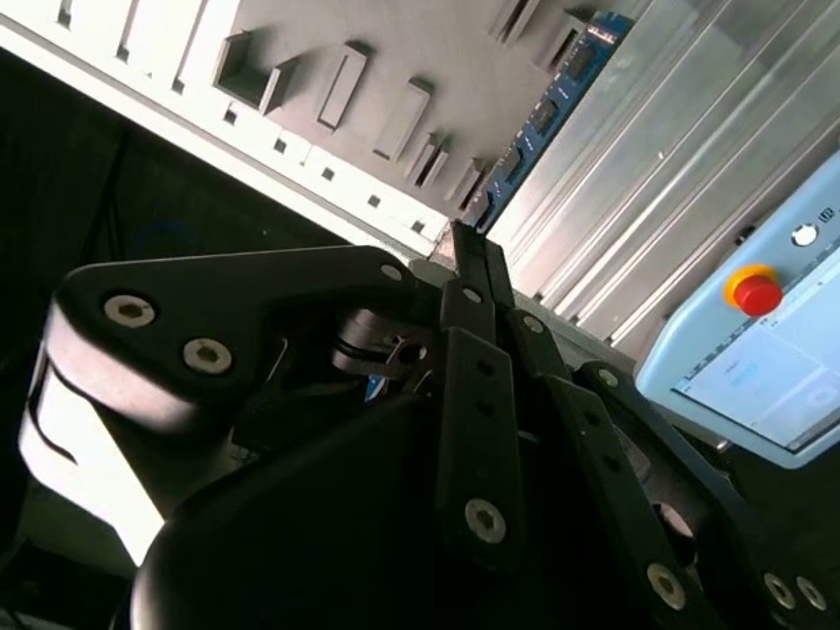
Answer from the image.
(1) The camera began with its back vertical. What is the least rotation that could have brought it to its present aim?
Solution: approx. 57°
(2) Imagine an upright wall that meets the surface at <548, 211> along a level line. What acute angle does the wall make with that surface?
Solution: approx. 90°
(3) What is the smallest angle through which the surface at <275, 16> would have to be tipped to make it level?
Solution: approx. 2°
